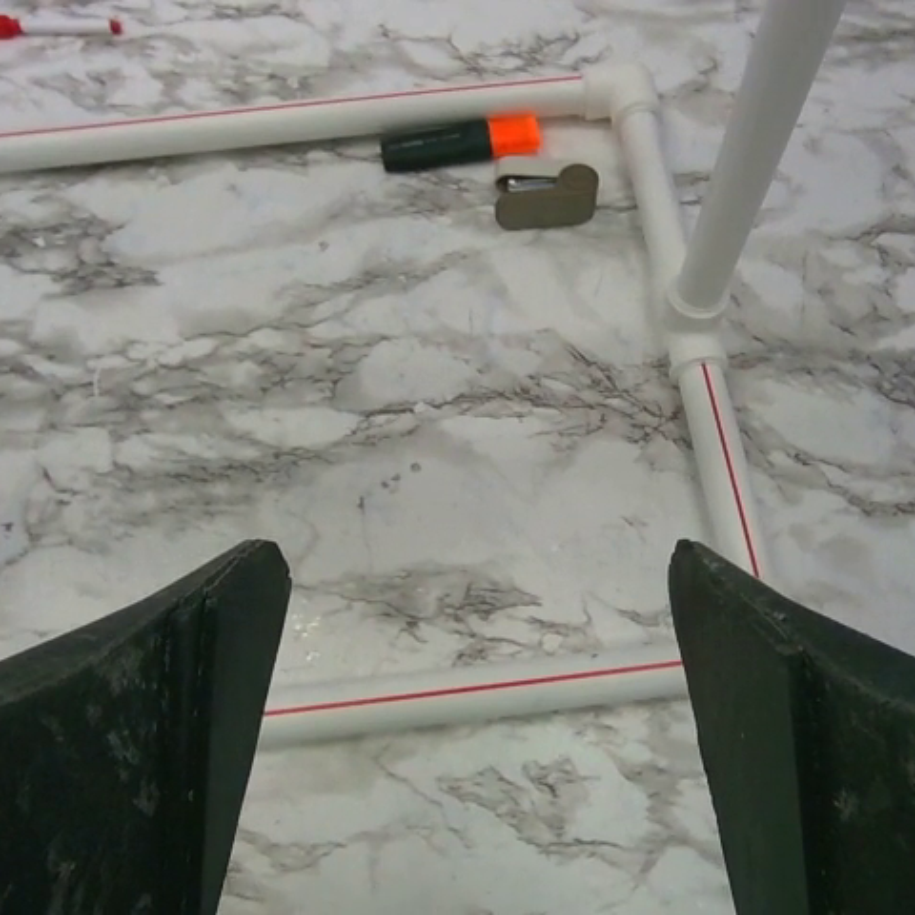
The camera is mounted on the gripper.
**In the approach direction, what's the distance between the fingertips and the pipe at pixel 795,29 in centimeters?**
The pipe at pixel 795,29: 18.4 cm.

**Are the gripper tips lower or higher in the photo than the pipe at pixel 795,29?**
In the photo, the gripper tips appear lower than the pipe at pixel 795,29.

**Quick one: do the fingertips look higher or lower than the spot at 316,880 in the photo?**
The fingertips are higher in the photo.

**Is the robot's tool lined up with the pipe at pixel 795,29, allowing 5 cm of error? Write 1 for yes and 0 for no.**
0

